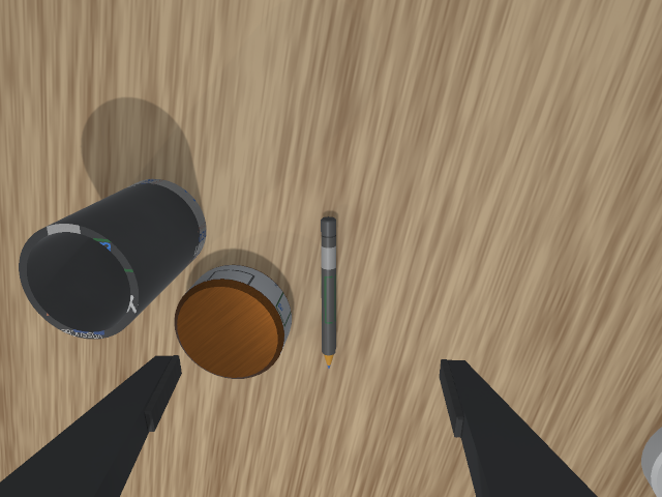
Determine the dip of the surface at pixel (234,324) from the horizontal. 0 deg
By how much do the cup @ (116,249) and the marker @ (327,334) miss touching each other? 8.9 cm
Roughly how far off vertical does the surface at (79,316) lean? 0 deg
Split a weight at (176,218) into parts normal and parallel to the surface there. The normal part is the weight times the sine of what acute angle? 0 deg
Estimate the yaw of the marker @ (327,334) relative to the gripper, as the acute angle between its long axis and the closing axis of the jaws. 90 deg
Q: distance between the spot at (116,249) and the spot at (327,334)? 17.5 cm
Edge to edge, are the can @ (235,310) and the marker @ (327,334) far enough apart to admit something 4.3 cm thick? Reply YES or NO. NO
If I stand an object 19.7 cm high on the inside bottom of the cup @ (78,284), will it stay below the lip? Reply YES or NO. NO
